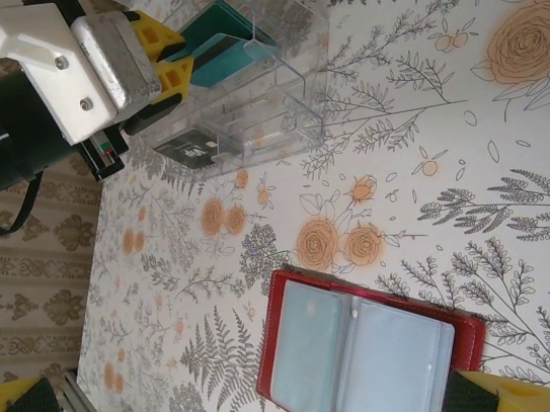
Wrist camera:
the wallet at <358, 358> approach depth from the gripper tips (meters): 0.129
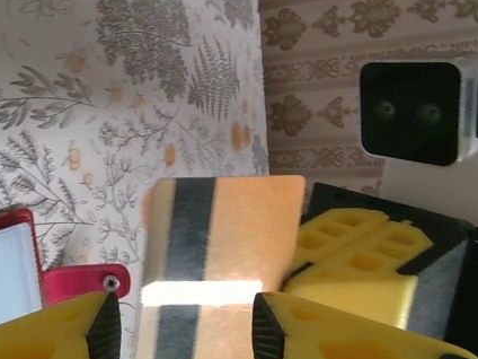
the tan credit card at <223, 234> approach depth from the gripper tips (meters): 0.020
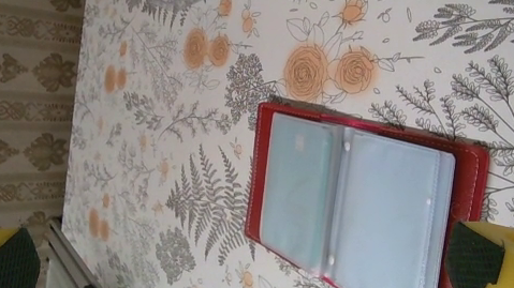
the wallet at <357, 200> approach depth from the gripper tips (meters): 0.121
